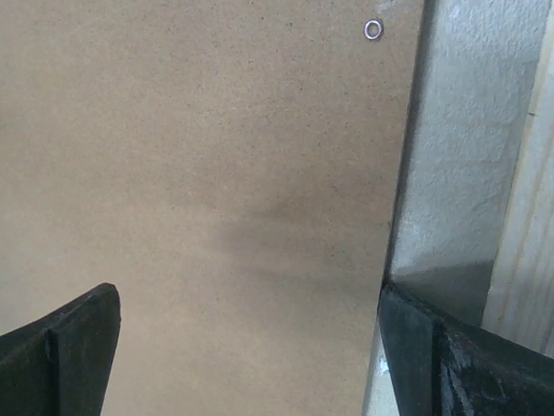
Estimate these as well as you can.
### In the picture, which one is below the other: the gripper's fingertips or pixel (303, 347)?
In the picture, pixel (303, 347) is below the gripper's fingertips.

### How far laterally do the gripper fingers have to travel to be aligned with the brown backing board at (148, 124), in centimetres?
Approximately 3.6 centimetres left.

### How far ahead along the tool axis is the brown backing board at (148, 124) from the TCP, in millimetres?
Around 58 millimetres forward.

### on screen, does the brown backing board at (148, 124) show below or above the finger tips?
In the 2D image, the brown backing board at (148, 124) is above the finger tips.

